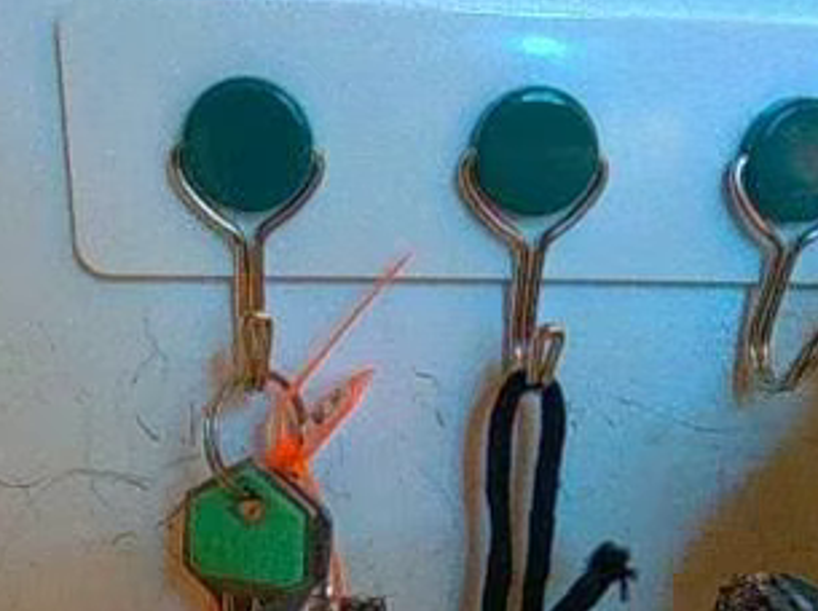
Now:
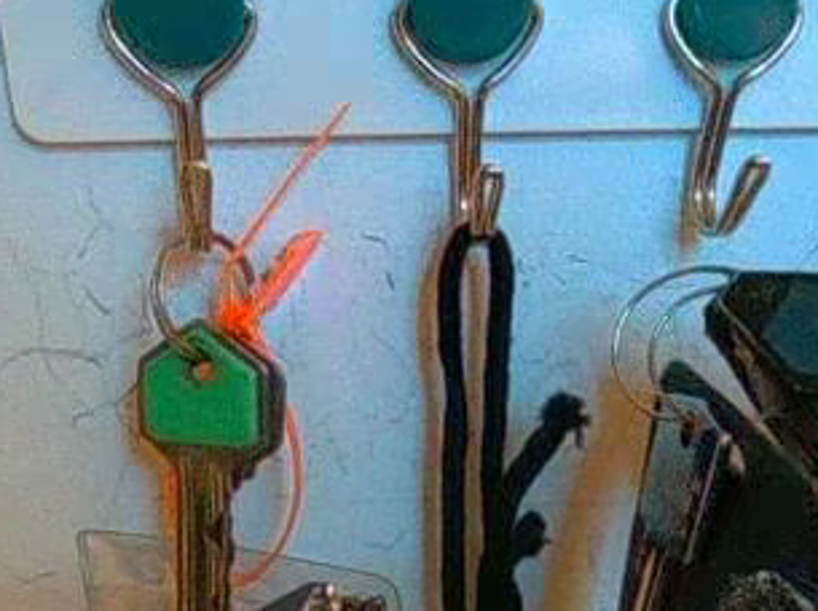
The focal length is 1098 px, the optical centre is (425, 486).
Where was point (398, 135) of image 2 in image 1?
[456, 278]
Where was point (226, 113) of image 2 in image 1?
[287, 253]
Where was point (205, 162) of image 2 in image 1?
[262, 297]
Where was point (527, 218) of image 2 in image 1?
[581, 361]
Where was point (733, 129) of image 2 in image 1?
[791, 285]
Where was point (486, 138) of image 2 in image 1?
[545, 285]
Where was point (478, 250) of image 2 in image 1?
[532, 398]
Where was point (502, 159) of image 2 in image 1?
[561, 311]
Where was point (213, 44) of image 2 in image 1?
[278, 188]
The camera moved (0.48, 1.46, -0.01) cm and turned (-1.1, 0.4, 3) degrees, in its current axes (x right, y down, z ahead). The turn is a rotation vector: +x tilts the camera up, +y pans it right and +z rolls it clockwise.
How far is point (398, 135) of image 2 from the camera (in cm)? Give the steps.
In image 1: (456, 278)
Lens distortion: small
Corrected for the turn = (456, 278) rotated by (1.1, -0.4, -3) degrees = (437, 255)
Disparity in y = 255 - 135 = 120 px
Pixels from centre = 255 - 486 = -231 px
Depth = (focal length * move down - pixels from centre * move ahead) / disparity = (1098 * 1.46 - (-231) * (-0.01)) / 120 = (1603.08 - 2.31) / 120 = 1600.77 / 120 = 13.3 cm
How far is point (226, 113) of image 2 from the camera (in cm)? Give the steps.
In image 1: (287, 253)
Lens distortion: small
Corrected for the turn = (287, 253) rotated by (1.1, -0.4, -3) degrees = (266, 238)
Disparity in y = 238 - 113 = 125 px
Pixels from centre = 238 - 486 = -248 px
Depth = (focal length * move down - pixels from centre * move ahead) / disparity = (1098 * 1.46 - (-248) * (-0.01)) / 125 = (1603.08 - 2.48) / 125 = 1600.6 / 125 = 12.8 cm
